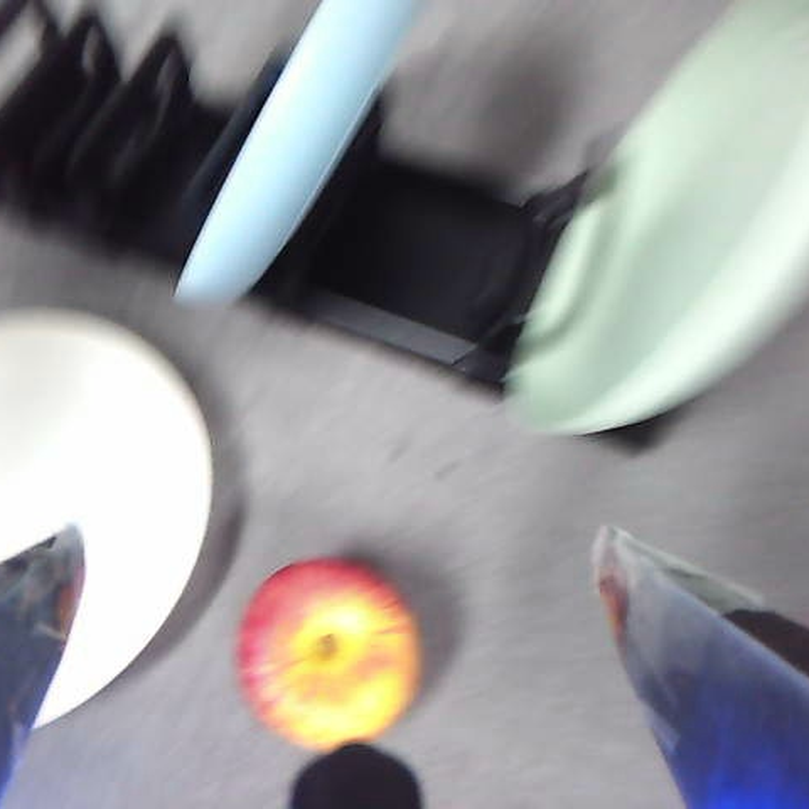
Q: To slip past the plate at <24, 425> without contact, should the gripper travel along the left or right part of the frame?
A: right
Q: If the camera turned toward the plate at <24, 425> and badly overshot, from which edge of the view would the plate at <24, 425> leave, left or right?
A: right
